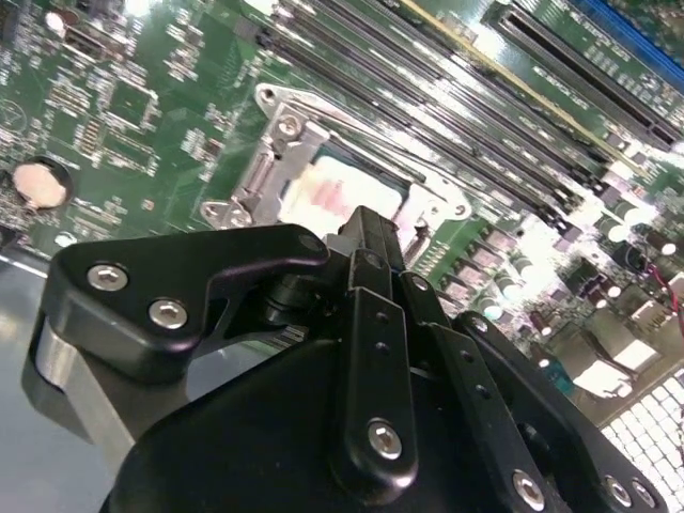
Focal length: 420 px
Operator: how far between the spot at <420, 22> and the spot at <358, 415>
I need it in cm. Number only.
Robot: 14.2
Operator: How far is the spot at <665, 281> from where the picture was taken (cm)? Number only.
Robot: 18.6
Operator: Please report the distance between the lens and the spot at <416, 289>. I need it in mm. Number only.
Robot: 121
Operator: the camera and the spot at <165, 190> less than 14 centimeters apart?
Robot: no
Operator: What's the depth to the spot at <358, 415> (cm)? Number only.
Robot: 6.5
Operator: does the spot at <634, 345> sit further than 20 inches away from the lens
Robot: no
